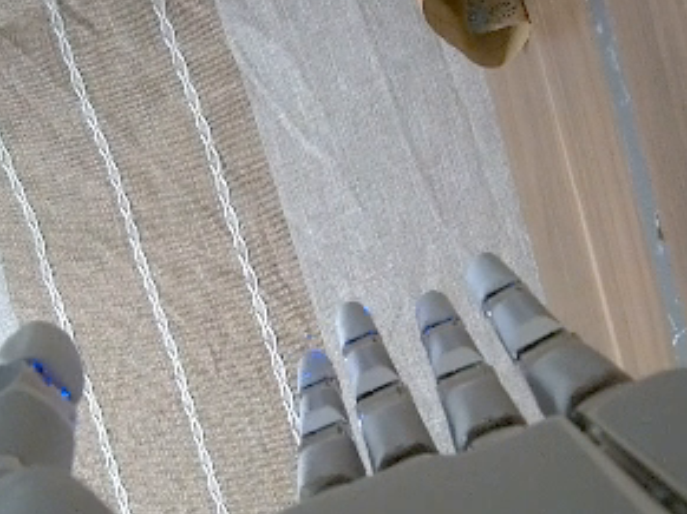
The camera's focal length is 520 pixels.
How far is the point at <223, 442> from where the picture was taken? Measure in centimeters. Depth: 55.3 cm.
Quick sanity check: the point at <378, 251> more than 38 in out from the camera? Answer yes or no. no
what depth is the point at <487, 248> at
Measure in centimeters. 52.5 cm, roughly.
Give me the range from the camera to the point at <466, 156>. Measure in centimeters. About 53.0 cm from the camera.
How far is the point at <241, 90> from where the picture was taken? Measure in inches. The depth is 21.8 in.
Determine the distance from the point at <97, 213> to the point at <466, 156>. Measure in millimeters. Straight line: 389 mm.
